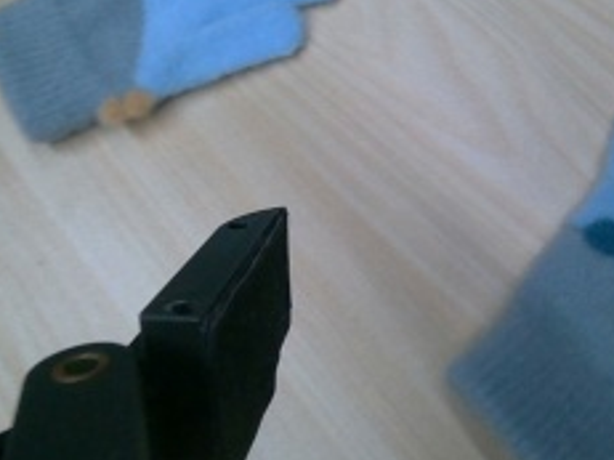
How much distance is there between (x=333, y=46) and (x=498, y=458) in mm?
152

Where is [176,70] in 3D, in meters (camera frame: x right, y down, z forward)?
(-0.046, -0.058, 0.217)

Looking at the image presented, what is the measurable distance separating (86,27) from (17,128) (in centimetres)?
4.7

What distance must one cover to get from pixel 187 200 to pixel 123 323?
0.046 metres

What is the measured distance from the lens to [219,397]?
0.072 metres

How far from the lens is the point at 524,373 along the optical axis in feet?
0.516

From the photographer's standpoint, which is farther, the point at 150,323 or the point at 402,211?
the point at 402,211

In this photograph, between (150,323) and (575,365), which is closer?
(150,323)

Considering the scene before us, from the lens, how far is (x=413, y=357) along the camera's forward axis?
0.180 metres

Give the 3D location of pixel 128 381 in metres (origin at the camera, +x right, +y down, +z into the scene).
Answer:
(-0.018, 0.016, 0.066)

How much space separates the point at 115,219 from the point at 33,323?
0.141 ft

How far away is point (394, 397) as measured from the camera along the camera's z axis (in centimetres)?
17.8

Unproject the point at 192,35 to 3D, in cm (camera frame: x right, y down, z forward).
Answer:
(-4.1, -7.1, 21.9)

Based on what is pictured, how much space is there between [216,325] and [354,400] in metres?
0.121

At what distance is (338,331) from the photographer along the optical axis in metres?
0.188

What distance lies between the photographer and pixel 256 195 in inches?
8.14

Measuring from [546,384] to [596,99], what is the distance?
0.099 metres

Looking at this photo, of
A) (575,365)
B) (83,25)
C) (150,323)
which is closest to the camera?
(150,323)

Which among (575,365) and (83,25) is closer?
(575,365)

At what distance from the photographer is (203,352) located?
70 mm

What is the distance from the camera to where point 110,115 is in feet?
0.711

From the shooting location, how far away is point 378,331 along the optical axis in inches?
7.27

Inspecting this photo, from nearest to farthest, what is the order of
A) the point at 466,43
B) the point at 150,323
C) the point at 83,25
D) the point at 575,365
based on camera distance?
the point at 150,323 → the point at 575,365 → the point at 466,43 → the point at 83,25
